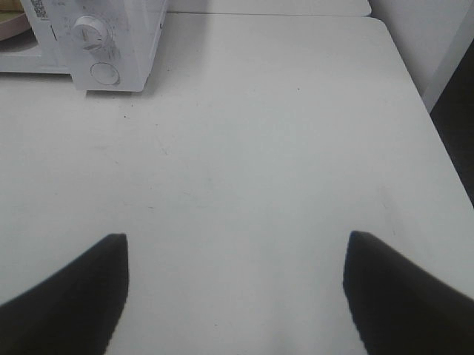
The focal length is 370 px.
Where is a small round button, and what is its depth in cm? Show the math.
Position in the image: (104, 73)
Edge pixels: (91, 73), (118, 73)
Size in pixels = 118 - 91 = 27 px
Real size: about 3.6 cm
Depth = focal length * real size / size in pixels = 370 * 3.6 / 27 = 49.3 cm
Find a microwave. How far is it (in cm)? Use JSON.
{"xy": [101, 42], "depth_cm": 44.0}
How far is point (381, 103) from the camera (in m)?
0.53
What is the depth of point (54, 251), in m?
0.37
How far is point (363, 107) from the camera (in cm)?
52.6
